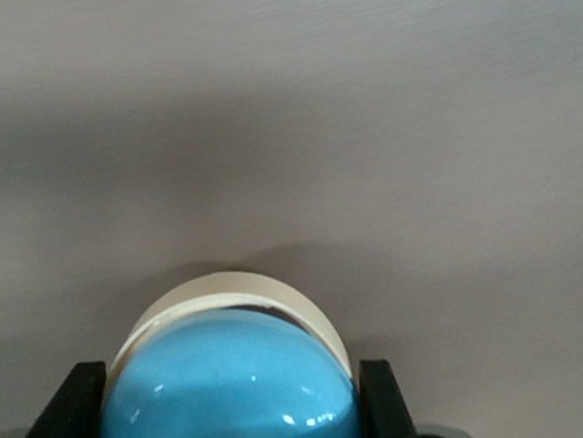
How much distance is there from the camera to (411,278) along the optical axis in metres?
0.18

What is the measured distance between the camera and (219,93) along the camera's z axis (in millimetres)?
164

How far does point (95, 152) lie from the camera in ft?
0.55

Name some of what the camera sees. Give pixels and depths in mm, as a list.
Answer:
- blue bell (230, 414): 119 mm

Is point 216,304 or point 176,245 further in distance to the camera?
point 176,245

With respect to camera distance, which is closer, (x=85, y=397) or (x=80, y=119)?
(x=85, y=397)

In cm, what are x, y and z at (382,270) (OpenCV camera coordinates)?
(2.6, 1.4, 17.9)

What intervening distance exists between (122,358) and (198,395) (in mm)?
35

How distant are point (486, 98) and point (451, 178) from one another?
0.93 inches

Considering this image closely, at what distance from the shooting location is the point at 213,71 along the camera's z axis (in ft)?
0.53

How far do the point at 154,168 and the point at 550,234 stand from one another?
0.11 m

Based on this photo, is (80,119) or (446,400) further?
(446,400)

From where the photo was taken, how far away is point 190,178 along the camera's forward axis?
0.17m

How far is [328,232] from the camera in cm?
17.5

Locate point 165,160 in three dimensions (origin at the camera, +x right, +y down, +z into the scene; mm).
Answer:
(-35, -16, 168)

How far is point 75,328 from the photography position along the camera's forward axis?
180 mm

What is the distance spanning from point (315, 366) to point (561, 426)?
108 millimetres

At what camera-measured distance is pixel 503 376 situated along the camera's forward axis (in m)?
0.19
